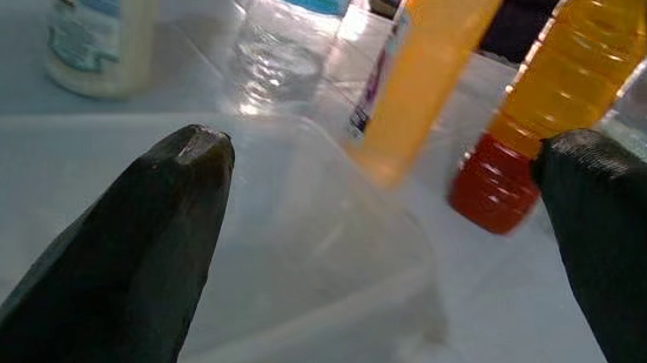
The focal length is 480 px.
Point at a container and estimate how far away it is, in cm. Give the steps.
Location: (586, 52)
Edges: (528, 57), (605, 111)
Size in pixels = sqrt((605 - 528)^2 + (111 - 57)^2) = 94 px
Actual size ≈ 5.7 cm
Depth = focal length * actual size / size in pixels = 480 * 5.7 / 94 = 29.1 cm
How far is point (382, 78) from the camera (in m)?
0.314
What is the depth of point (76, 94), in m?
0.273
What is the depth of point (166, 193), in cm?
6.8
